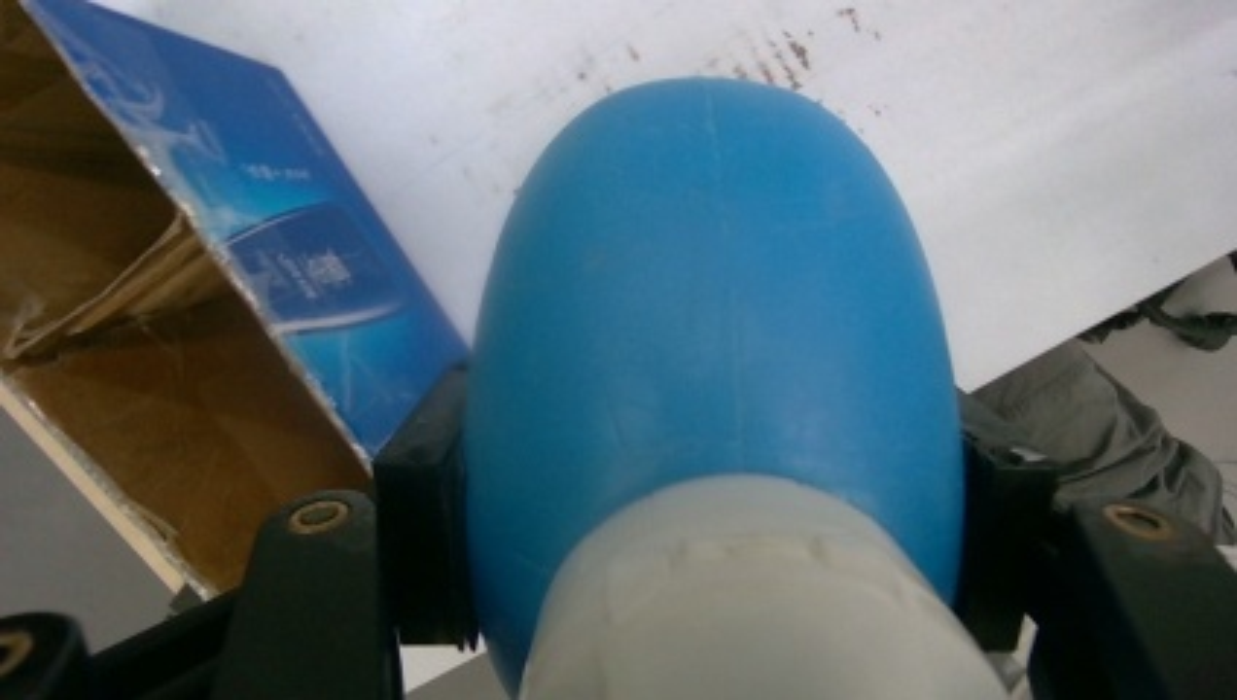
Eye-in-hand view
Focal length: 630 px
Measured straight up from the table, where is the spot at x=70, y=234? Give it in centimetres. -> 9.6 cm.
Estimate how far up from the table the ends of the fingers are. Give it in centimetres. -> 28.3 cm.
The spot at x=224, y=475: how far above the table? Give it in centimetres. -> 11.7 cm.
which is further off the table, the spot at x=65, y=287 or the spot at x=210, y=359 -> The spot at x=65, y=287.
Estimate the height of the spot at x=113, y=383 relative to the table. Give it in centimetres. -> 13.2 cm.
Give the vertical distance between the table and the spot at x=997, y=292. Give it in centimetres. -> 0.0 cm.
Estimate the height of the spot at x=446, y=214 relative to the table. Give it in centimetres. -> 0.0 cm.
